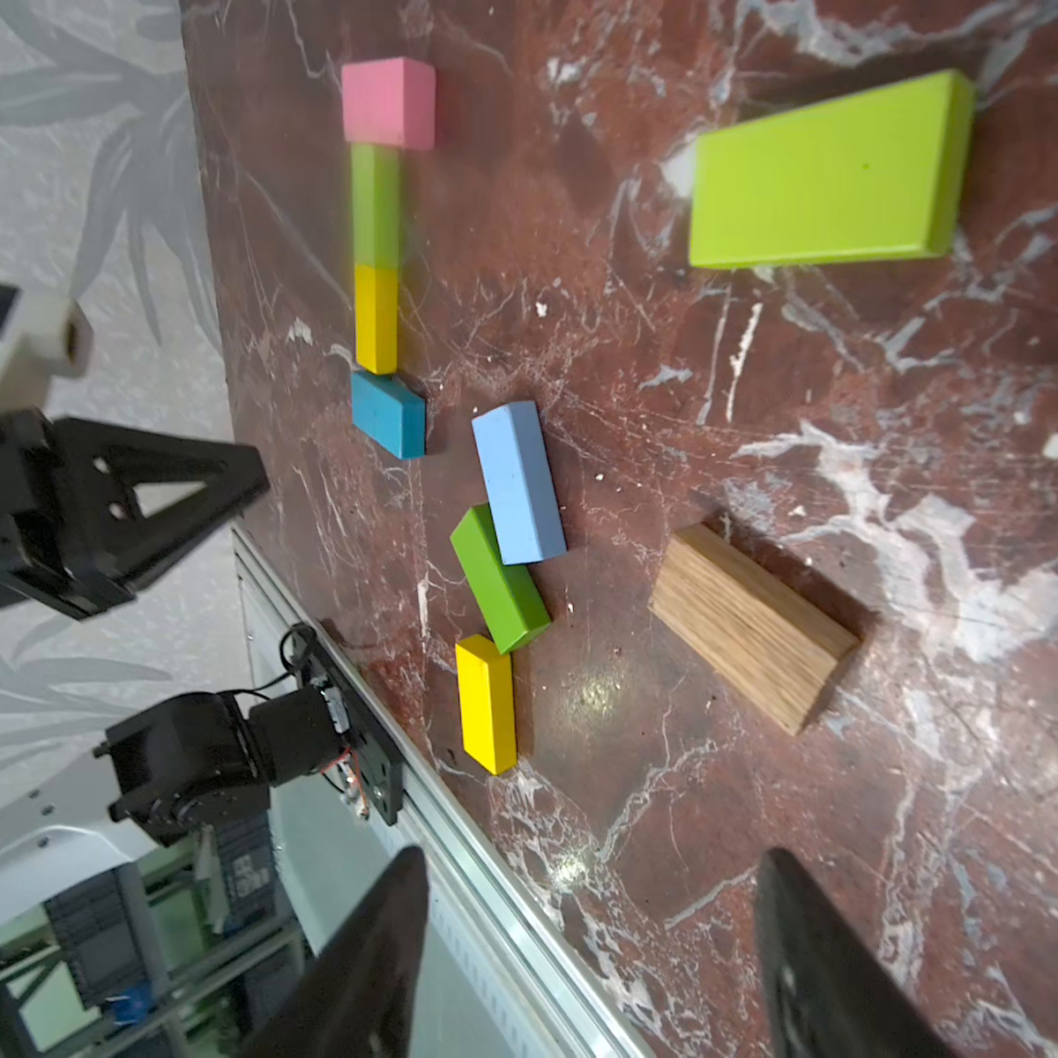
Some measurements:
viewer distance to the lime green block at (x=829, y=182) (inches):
5
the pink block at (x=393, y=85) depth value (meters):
0.25
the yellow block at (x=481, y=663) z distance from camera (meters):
0.29
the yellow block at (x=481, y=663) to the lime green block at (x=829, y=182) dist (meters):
0.23
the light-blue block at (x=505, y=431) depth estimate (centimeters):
24
